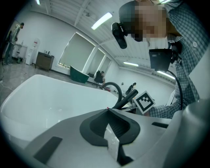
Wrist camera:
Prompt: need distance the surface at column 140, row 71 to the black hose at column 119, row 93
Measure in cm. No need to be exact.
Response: ~432cm

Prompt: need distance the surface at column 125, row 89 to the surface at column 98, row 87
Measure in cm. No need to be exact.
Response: ~253cm

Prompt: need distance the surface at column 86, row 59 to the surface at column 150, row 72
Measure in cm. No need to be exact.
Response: ~470cm

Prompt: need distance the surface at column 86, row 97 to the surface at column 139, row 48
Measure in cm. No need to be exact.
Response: ~315cm

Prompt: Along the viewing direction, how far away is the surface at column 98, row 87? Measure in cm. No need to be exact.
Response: ~360cm

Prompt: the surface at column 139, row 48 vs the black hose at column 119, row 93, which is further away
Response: The surface at column 139, row 48

